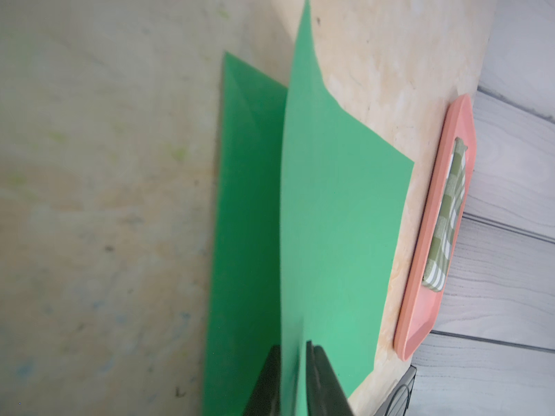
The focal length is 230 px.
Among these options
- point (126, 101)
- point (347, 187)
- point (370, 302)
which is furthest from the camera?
point (370, 302)

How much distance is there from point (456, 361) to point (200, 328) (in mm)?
503

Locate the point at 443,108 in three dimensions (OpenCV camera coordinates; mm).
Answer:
(178, -100, 245)

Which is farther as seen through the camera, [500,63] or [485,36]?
[500,63]

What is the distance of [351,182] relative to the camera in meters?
0.123

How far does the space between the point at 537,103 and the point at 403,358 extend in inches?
17.39

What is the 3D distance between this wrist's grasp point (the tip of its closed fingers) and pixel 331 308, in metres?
0.046

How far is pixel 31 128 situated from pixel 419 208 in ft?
0.894

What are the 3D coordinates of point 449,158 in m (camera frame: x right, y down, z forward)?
(0.190, -0.051, 0.249)

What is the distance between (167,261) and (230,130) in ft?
0.127

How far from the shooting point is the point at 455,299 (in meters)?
0.396

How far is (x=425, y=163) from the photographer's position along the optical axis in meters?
0.227

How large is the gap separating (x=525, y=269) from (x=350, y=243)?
1.395ft

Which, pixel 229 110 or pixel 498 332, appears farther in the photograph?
pixel 498 332

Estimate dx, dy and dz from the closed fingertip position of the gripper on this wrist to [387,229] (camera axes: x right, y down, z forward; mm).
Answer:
(81, -38, 83)

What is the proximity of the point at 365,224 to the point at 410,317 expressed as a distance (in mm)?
179

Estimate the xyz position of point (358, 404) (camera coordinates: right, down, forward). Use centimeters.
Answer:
(7.6, 17.3, 20.9)

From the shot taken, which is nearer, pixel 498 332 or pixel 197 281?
pixel 197 281

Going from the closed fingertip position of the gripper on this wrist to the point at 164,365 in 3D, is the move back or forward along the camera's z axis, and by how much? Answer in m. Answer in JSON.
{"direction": "back", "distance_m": 0.025}

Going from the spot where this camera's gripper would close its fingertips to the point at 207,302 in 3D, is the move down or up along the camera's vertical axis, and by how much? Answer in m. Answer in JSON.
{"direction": "up", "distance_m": 0.025}

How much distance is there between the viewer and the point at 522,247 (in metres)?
0.359

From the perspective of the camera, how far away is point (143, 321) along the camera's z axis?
6.2 cm

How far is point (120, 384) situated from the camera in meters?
0.060

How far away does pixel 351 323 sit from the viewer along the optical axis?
0.158 metres

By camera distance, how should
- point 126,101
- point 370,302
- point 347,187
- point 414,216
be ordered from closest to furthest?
point 126,101
point 347,187
point 370,302
point 414,216

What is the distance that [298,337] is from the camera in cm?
8.5

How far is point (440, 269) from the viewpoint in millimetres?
293
